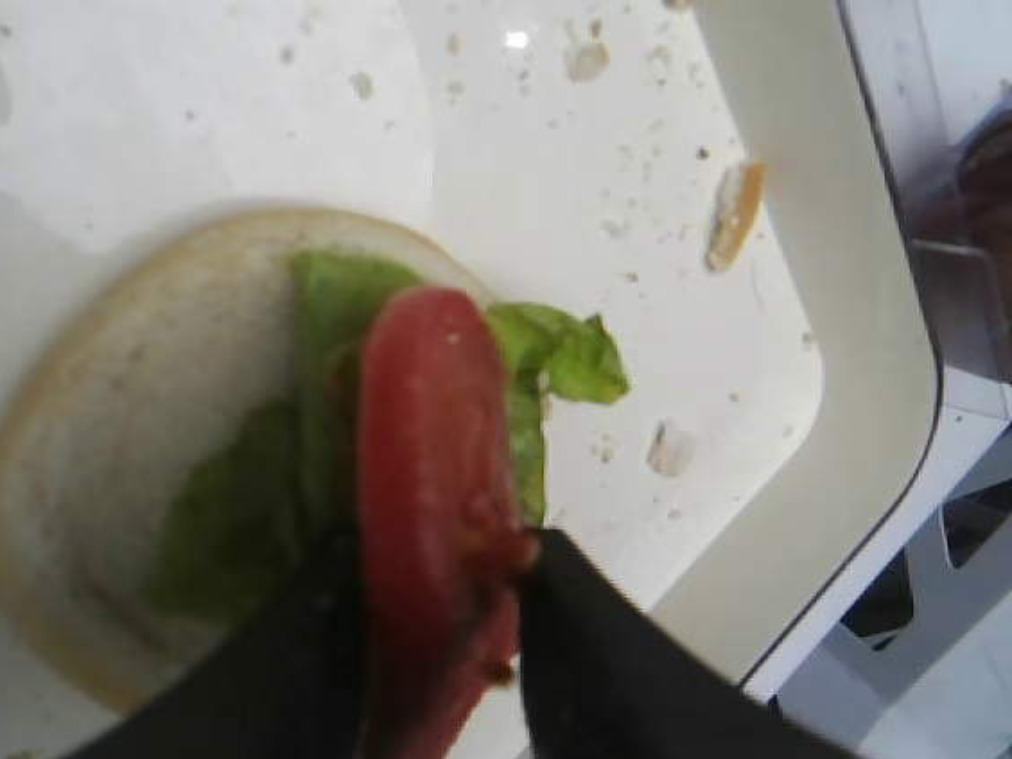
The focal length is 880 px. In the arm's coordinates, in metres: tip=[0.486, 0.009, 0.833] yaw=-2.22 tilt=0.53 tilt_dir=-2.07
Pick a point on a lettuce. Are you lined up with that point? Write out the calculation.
Lettuce: pixel (268, 521)
Spot straight below the gripper: (323, 488)
Error right in the picture ≈ -0.017 m
Error up in the picture ≈ 0.004 m
Picture right, in the arm's axes = (cos(yaw), sin(yaw)) = (cos(-2.22), sin(-2.22)) = (-0.605, -0.797)
Picture up, in the arm's axes = (-sin(yaw), cos(yaw)) = (0.797, -0.605)
Move = error right × picture right + error up × picture up = -0.017 × (-0.605, -0.797) + 0.004 × (0.797, -0.605) = (0.013, 0.011) m
New position = tip + move = (0.486, 0.009) + (0.013, 0.011) = (0.499, 0.020) m
Length of the move = √(0.013² + 0.011²) = 0.017 m
Lined up (within 0.02 m)? 0.017 < 0.02, so yes
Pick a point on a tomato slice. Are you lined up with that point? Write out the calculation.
Tomato slice: pixel (435, 521)
Spot straight below the gripper: (323, 488)
Error right in the picture ≈ -0.011 m (as if seen from straight overhead; perspective puts the point's pixel right of the landing spot)
Error up in the picture ≈ 0.019 m (as if seen from straight overhead; perspective puts the point's pixel below the landing spot)
Picture right, in the arm's axes = (cos(yaw), sin(yaw)) = (cos(-2.22), sin(-2.22)) = (-0.605, -0.797)
Picture up, in the arm's axes = (-sin(yaw), cos(yaw)) = (0.797, -0.605)
Move = error right × picture right + error up × picture up = -0.011 × (-0.605, -0.797) + 0.019 × (0.797, -0.605) = (0.022, -0.003) m
New position = tip + move = (0.486, 0.009) + (0.022, -0.003) = (0.508, 0.006) m
Length of the move = √(0.022² + (-0.003)²) = 0.022 m
Lined up (within 0.02 m)? 0.022 ≥ 0.02, so no
